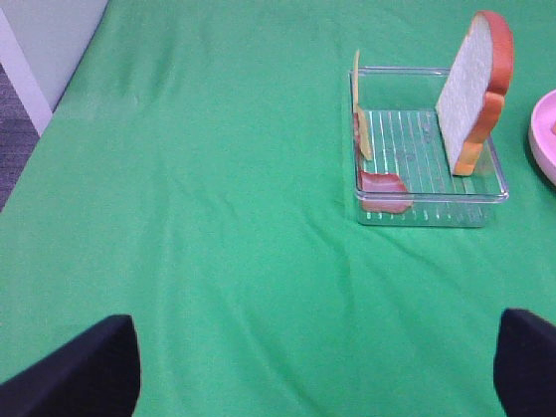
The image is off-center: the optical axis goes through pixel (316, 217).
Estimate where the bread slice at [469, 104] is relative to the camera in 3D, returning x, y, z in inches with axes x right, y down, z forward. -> (5.7, -4.2, 18.3)
